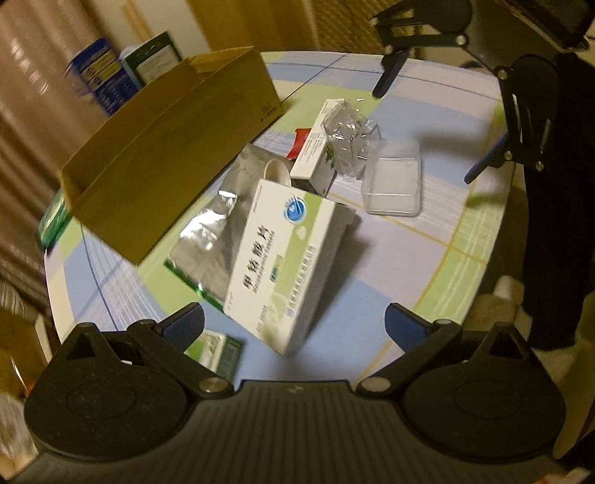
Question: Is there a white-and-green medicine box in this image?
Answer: Yes

